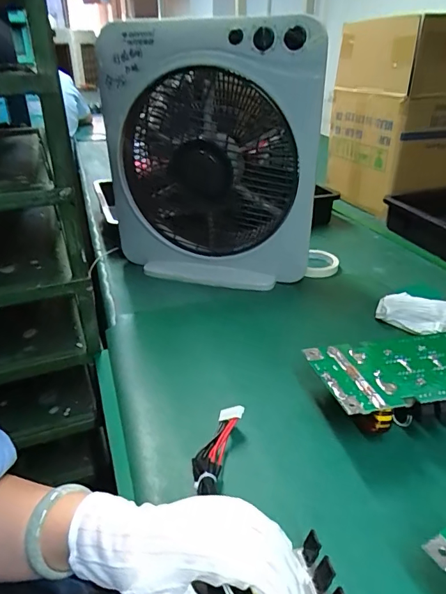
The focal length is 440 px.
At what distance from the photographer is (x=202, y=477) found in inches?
16.54

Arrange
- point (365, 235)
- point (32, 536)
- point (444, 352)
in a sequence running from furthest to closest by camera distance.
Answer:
point (365, 235), point (444, 352), point (32, 536)

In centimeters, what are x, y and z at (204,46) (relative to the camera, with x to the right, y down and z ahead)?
(-2.6, -36.3, 63.2)

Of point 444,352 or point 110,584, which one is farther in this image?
point 444,352

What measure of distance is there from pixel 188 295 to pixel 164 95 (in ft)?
1.08

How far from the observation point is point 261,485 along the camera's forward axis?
0.46 meters

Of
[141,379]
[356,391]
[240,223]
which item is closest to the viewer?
[356,391]

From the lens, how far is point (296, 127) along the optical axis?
0.65 metres

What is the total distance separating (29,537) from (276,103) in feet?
1.96

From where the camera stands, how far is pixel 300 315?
732 millimetres

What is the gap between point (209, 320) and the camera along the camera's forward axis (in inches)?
27.93

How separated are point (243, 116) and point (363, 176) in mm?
482

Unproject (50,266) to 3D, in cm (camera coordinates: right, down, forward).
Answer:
(-28.1, -5.0, 70.8)

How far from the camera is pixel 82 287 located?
0.58 metres

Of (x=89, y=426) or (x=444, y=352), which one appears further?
(x=89, y=426)

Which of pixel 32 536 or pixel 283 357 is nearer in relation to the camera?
pixel 32 536

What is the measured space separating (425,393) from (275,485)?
0.19 m

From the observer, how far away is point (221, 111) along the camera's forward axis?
2.259 feet

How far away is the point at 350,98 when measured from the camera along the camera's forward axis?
108.4cm

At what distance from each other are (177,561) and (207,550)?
0.071 ft

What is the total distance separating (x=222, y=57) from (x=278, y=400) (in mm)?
481

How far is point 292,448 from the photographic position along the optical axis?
48.6 cm

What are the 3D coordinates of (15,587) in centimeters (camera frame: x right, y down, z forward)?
(-20.3, 28.4, 42.7)
